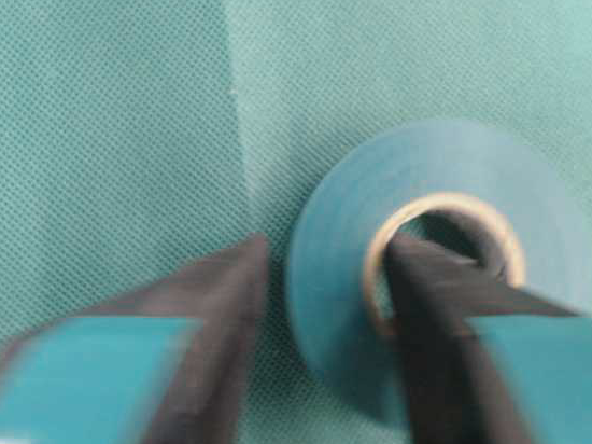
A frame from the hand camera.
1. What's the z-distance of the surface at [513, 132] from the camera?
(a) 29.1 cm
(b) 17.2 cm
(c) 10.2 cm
(b) 17.2 cm
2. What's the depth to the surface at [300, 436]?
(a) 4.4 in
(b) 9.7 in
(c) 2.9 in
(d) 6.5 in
(d) 6.5 in
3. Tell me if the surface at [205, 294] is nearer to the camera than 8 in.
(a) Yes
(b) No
(a) Yes
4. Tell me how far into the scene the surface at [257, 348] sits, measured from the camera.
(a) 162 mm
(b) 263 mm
(a) 162 mm
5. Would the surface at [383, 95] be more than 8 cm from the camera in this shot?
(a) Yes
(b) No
(a) Yes
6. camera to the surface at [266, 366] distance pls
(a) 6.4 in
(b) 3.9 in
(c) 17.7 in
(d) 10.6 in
(a) 6.4 in
